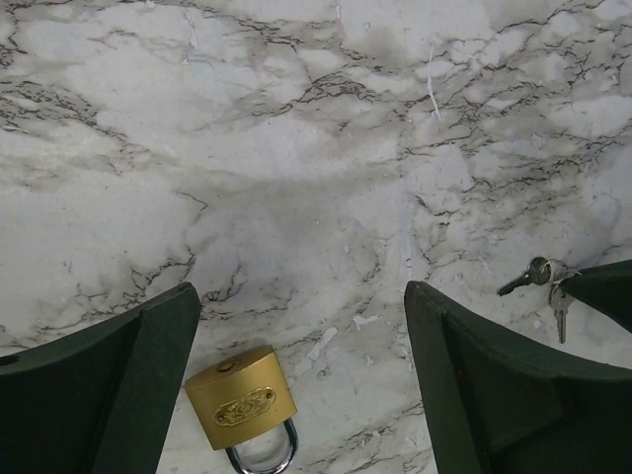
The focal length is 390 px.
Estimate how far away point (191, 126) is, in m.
0.19
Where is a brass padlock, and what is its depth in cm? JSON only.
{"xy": [240, 397], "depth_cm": 19.5}
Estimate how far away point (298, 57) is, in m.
0.20
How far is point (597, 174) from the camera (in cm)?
26.2
